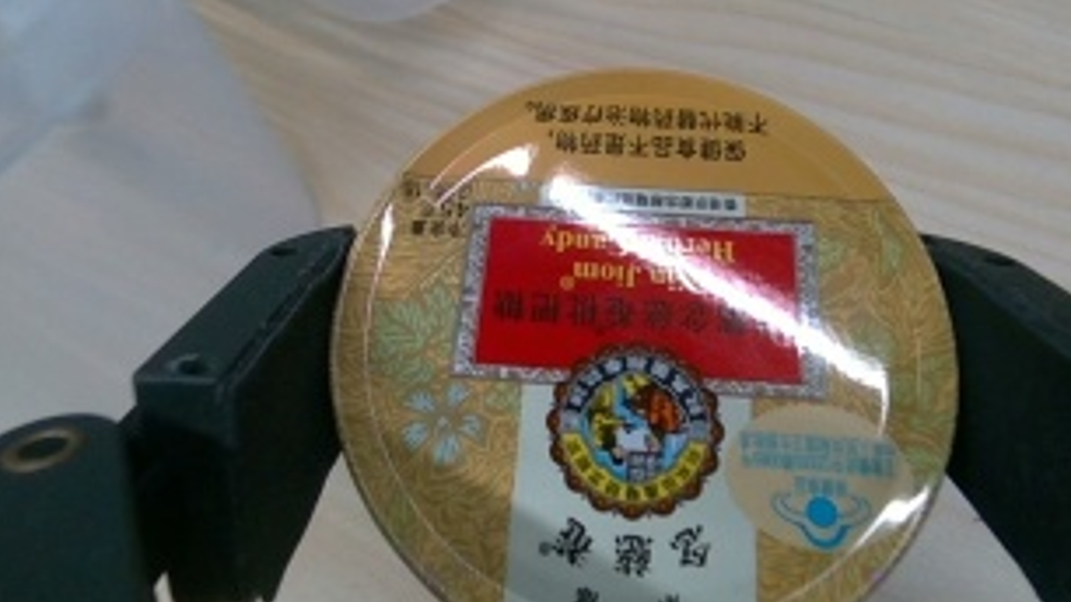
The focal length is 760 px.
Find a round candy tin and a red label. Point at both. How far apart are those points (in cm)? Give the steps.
Round candy tin: at (642, 355), depth ~ 8.0 cm
Red label: at (680, 288), depth ~ 8.2 cm
Difference across the image ~ 0.8 cm
Depth difference = 8.2 - 8.0 = 0.2 cm
Distance = sqrt(difference across the image**2 + depth difference**2) = sqrt(0.8**2 + 0.2**2) = 0.8 cm
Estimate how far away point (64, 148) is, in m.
0.223
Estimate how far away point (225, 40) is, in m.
0.238
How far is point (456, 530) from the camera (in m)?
0.074
